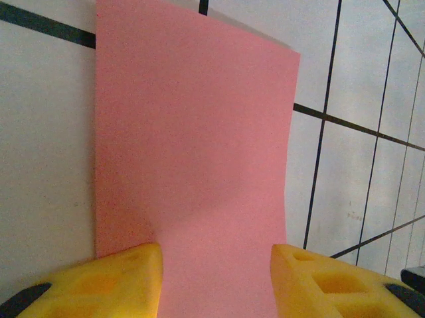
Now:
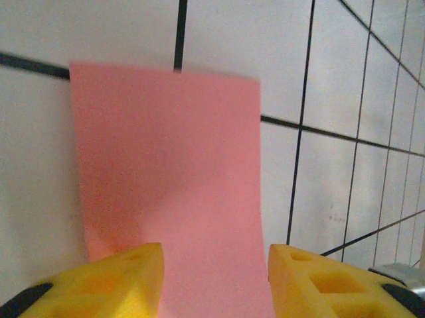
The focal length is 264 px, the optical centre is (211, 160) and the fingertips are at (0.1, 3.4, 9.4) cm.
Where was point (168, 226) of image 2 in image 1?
[182, 221]
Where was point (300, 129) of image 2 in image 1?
[323, 119]
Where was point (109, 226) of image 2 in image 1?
[121, 218]
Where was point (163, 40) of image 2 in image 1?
out of view
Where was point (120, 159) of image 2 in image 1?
[137, 139]
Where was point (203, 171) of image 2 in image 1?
[225, 158]
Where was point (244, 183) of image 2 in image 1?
[265, 175]
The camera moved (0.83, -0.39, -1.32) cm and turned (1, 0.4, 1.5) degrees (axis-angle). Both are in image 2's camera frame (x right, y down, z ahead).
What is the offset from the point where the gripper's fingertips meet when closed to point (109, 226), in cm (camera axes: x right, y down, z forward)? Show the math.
In image 1: (121, 218)
Lens distortion: small
Without the rotation = (121, 218) rotated by (-1, -0.4, -1.5) degrees = (120, 225)
Shift in x = 120 − 109 = 11 px
Pixels from centre = 120 − 211 = -91 px
Depth = (focal length × move right − pixels from centre × move ahead) ÷ shift = (264 × 0.83 − (-91) × (-1.32)) ÷ 11 = (219.12 − 120.12) ÷ 11 = 99 ÷ 11 = 9.0 cm
Right of the camera = (x − centre x) × depth ÷ focal length = (109 − 211) × 9.0 ÷ 264 = -3.5 cm
Down from the camera = (y − centre y) × depth ÷ focal length = (226 − 160) × 9.0 ÷ 264 = 2.2 cm
Offset = (right, down, depth) − fingertips = (-3.5, 2.2, 9.0) − (0.1, 3.4, 9.4) = (-3.6, -1.2, -0.4) cm
Would closing now pinch that exact spot? maybe
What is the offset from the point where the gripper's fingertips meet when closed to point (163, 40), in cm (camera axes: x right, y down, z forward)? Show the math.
In image 1: out of view, so can't triangulate
Estimated depth ≈ 10.3 cm
Right of the camera = (x − centre x) × depth ÷ focal length = (163 − 211) × 10.3 ÷ 264 = -1.9 cm
Down from the camera = (y − centre y) × depth ÷ focal length = (40 − 160) × 10.3 ÷ 264 = -4.7 cm
Offset = (right, down, depth) − fingertips = (-1.9, -4.7, 10.3) − (0.1, 3.4, 9.4) = (-2.0, -8.1, 0.9) cm
Would closing now pinch that exact spot? no
